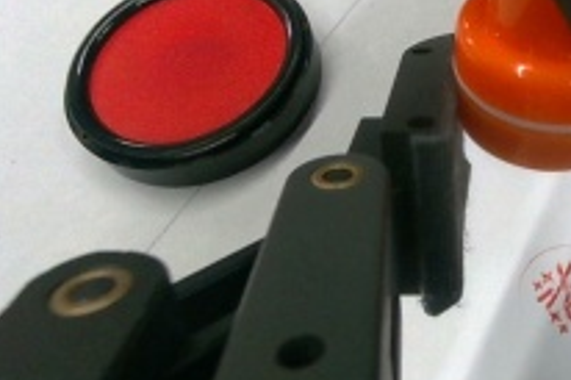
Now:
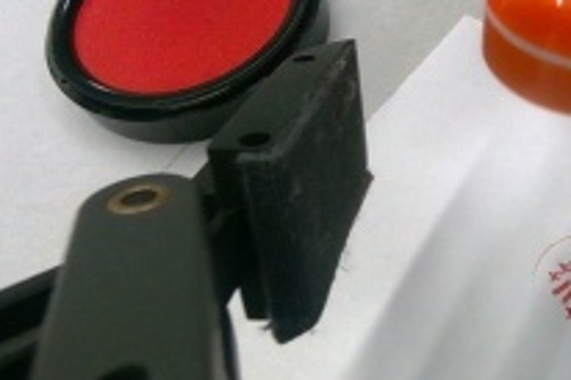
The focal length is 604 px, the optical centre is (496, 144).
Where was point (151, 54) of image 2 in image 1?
[162, 106]
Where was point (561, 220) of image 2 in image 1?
[541, 234]
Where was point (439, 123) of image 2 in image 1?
hidden
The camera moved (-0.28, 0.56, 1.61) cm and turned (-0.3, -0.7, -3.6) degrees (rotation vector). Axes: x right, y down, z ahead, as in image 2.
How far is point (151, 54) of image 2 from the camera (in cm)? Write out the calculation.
Same point in image 1: (162, 106)
Lens distortion: small
Without the rotation = (162, 106) rotated by (0.3, 0.7, 3.6) degrees = (175, 83)
Shift in y = 83 - 54 = 29 px
Pixels from centre = 83 - 144 = -61 px
Depth = (focal length * move down - pixels from centre * move ahead) / shift = (604 * 0.56 - (-61) * 1.61) / 29 = (338.24 - (-98.21)) / 29 = 436.45 / 29 = 15.0 cm
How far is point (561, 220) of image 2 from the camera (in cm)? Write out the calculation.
Same point in image 1: (541, 234)
Lens distortion: small
Without the rotation = (541, 234) rotated by (0.3, 0.7, 3.6) degrees = (543, 234)
Shift in x = 543 - 561 = -18 px
Pixels from centre = 543 - 496 = 47 px
Depth = (focal length * move right - pixels from centre * move ahead) / shift = (604 * (-0.28) - 47 * 1.61) / (-18) = (-169.12 - 75.67) / (-18) = -244.79 / (-18) = 13.6 cm
